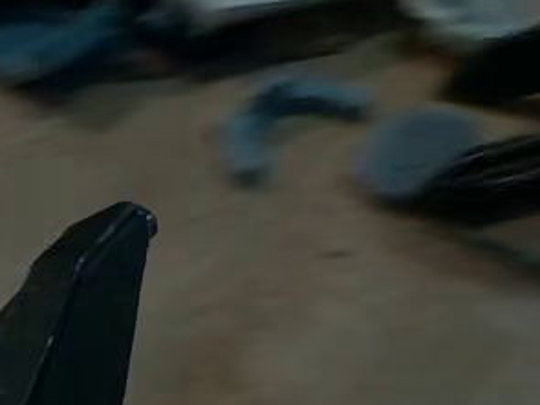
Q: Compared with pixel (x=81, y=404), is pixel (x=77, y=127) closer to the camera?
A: no
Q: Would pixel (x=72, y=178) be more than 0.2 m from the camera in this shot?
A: yes
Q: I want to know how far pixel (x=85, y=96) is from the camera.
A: The depth is 0.326 m.
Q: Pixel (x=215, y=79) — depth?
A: I'd estimate 0.331 m.
